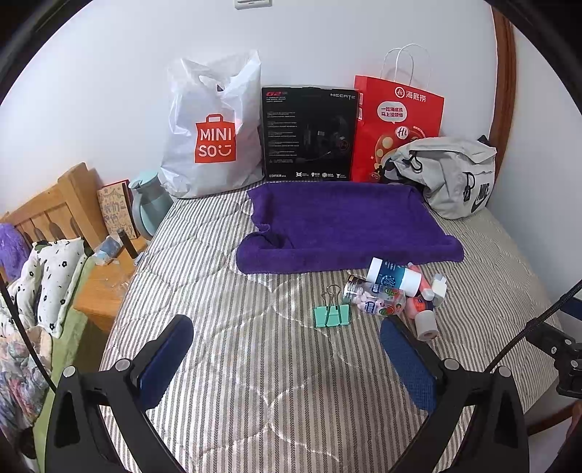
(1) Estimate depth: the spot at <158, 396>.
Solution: About 0.062 metres.
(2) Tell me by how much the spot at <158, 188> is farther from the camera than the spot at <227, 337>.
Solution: About 0.225 metres.
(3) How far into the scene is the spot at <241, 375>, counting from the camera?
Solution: About 0.220 metres.
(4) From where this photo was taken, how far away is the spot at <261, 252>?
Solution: About 0.306 metres.
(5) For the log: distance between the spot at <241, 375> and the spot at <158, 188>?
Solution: About 0.484 metres.
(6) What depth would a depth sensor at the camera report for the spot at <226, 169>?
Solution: About 0.438 metres.
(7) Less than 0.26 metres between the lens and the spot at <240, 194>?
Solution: No.
